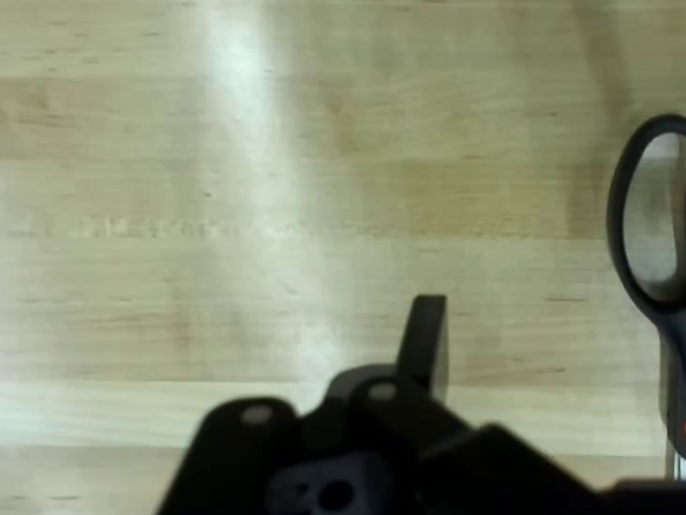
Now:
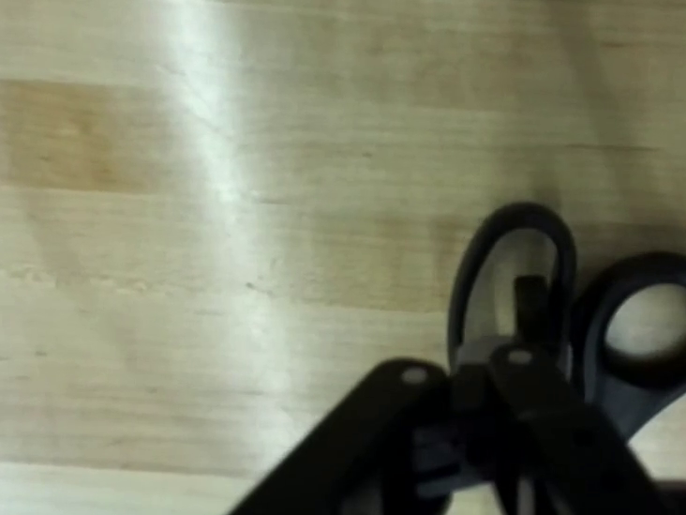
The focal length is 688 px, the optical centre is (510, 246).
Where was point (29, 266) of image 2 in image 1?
[291, 223]
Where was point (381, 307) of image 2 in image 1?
[566, 237]
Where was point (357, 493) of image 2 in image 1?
on the gripper
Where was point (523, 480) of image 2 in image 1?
on the gripper
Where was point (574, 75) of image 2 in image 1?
out of view
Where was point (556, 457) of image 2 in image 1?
on the gripper
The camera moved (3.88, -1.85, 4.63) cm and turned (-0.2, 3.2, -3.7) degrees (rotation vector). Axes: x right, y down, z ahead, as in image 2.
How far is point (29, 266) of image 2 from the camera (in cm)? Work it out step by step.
Same point in image 1: (291, 223)
Lens distortion: small
Corrected for the turn = (291, 223) rotated by (0.2, -3.2, 3.7) degrees = (250, 204)
Parallax in x = 250 - 29 = 221 px
Pixels from centre = 250 - 510 = -260 px
Depth = (focal length × move right - pixels from centre × move ahead) / parallax = (688 × 3.88 - (-260) × 4.63) / 221 = (2669.44 - (-1203.8)) / 221 = 3873.24 / 221 = 17.5 cm
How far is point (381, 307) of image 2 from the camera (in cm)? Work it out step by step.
Same point in image 1: (566, 237)
Lens distortion: small
Corrected for the turn = (566, 237) rotated by (0.2, -3.2, 3.7) degrees = (528, 237)
Parallax in x = 528 - 381 = 147 px
Pixels from centre = 528 - 510 = 18 px
Depth = (focal length × move right - pixels from centre × move ahead) / parallax = (688 × 3.88 - 18 × 4.63) / 147 = (2669.44 - 83.34) / 147 = 2586.1 / 147 = 17.6 cm
